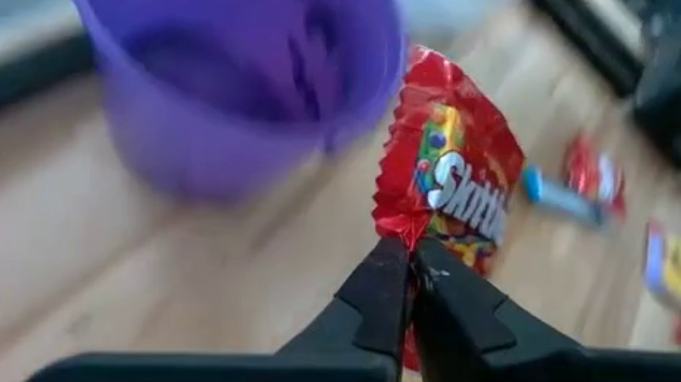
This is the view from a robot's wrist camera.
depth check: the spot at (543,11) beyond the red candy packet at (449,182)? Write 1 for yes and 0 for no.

1

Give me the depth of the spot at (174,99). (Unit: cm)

The spot at (174,99) sits about 16.6cm away.

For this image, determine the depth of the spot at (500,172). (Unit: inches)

Close to 5.2in.

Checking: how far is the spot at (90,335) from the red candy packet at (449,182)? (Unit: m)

0.198m

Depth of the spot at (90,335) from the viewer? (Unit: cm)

The depth is 23.1cm.

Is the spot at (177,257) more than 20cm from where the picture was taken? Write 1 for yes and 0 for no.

1

